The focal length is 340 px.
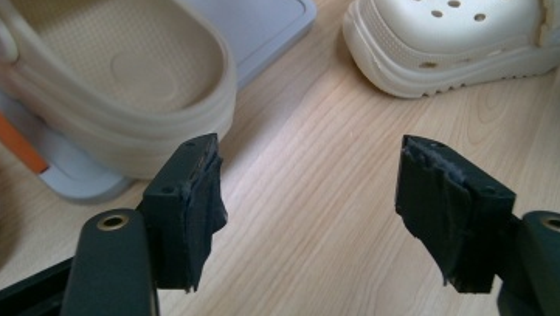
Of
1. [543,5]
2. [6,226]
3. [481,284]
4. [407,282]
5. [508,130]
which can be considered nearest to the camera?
[481,284]

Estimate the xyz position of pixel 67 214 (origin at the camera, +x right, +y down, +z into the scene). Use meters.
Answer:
(-0.113, 0.030, 0.176)

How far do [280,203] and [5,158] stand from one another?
0.157 m

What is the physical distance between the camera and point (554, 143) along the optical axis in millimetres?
301

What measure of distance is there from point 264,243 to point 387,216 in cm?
8.6

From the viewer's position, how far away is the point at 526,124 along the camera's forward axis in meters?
0.303

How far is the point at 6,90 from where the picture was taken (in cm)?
17.6

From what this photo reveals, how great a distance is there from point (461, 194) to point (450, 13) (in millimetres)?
209

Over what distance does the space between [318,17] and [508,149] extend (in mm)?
198

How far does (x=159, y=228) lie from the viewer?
0.073 m

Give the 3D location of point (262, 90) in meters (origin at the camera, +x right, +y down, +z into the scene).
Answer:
(-0.013, -0.050, 0.248)

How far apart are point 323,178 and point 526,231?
0.527ft

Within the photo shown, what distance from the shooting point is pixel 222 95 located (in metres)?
0.161

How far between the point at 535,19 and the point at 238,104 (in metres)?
0.233

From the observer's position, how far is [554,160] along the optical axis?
29.0 centimetres

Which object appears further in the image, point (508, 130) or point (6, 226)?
point (508, 130)

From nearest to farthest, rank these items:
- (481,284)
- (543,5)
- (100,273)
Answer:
(100,273) < (481,284) < (543,5)

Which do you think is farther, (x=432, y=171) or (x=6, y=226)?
(x=6, y=226)

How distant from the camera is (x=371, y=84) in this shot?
0.913 ft

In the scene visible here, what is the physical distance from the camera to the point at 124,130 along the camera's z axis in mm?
145

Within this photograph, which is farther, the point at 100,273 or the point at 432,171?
the point at 432,171

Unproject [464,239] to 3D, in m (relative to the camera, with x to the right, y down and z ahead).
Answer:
(0.041, 0.018, 0.075)

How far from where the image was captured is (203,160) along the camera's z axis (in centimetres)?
8.8
